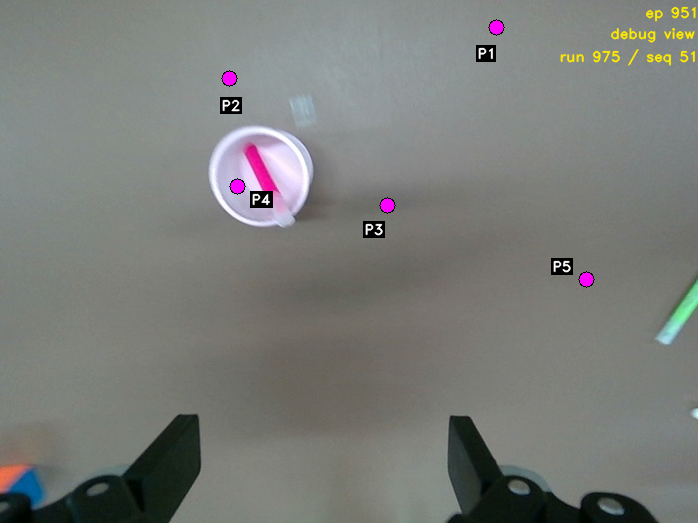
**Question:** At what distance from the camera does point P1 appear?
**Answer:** Maybe 44.1cm.

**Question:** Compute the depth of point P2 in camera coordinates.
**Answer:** I'd say 45.1cm.

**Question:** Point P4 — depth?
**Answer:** Depth: 45.3cm.

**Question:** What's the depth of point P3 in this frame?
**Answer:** 49.7cm, roughly.

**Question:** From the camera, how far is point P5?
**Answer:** Estimated at 53.0cm.

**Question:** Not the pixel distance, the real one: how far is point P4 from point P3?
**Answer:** Estimated: 17.1cm.

